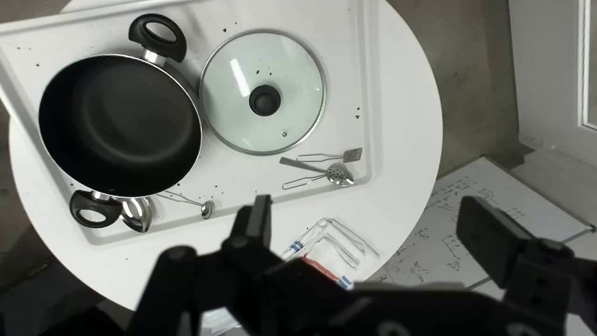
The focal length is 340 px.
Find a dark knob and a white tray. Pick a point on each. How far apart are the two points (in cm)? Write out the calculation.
Dark knob: at (264, 98), depth ≈ 61.9 cm
White tray: at (44, 42), depth ≈ 56.7 cm
Difference in the image plane ≈ 36.7 cm
Depth difference = 61.9 − 56.7 = 5.2 cm
Straight-line distance = √(difference in the image plane² + depth difference²) = √(36.7² + 5.2²) = 37.1 cm
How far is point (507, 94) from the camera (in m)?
1.570
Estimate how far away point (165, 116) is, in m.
0.659
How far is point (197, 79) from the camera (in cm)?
63.7
